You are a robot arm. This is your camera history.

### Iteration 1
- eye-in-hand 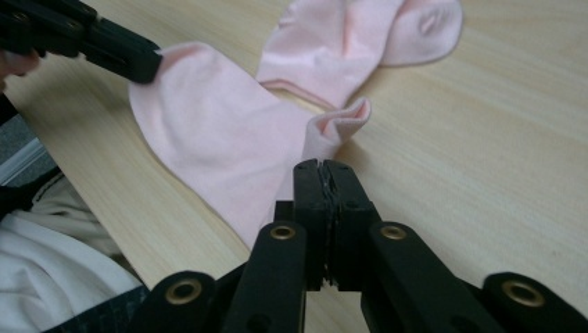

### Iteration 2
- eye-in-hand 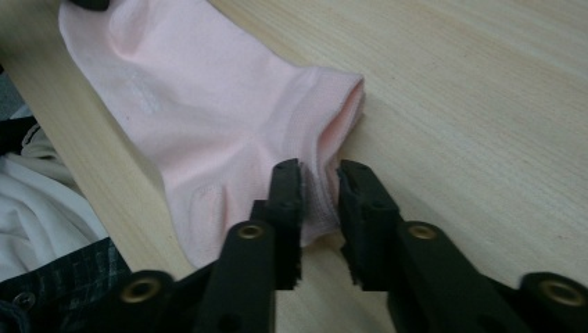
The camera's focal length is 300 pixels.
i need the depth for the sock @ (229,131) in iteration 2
The sock @ (229,131) in iteration 2 sits about 12.7 centimeters away.
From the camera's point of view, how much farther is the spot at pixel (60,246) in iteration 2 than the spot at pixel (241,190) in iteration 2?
The spot at pixel (60,246) in iteration 2 is farther by 10.1 centimeters.
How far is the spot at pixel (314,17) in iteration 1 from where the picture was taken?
About 19.0 centimeters.
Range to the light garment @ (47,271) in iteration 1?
Somewhere near 22.0 centimeters.
